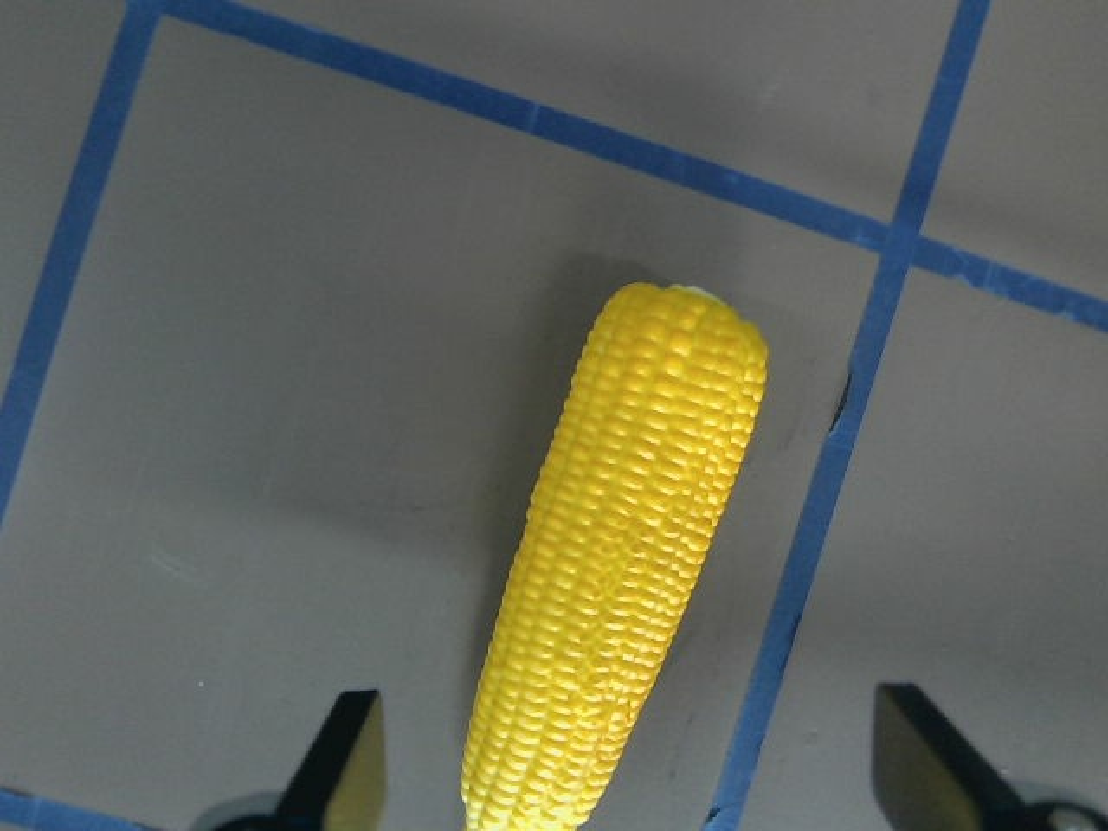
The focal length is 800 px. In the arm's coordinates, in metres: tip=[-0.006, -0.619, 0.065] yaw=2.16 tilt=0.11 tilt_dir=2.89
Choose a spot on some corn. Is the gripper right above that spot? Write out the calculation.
Corn: at (641, 468)
Spot straight below the gripper: (593, 640)
Offset right in the picture ≈ 0.012 m
Offset up in the picture ≈ 0.044 m
Picture right, in the arm's axes = (cos(yaw), sin(yaw)) = (cos(2.16), sin(2.16)) = (-0.556, 0.831)
Picture up, in the arm's axes = (-sin(yaw), cos(yaw)) = (-0.831, -0.556)
Move = offset right × picture right + offset up × picture up = 0.012 × (-0.556, 0.831) + 0.044 × (-0.831, -0.556) = (-0.043, -0.014) m
Goal = tip + move = (-0.006, -0.619) + (-0.043, -0.014) = (-0.049, -0.633) m
Length of the move = √((-0.043)² + (-0.014)²) = 0.045 m
Lined up (within 0.02 m)? 0.045 ≥ 0.02, so no
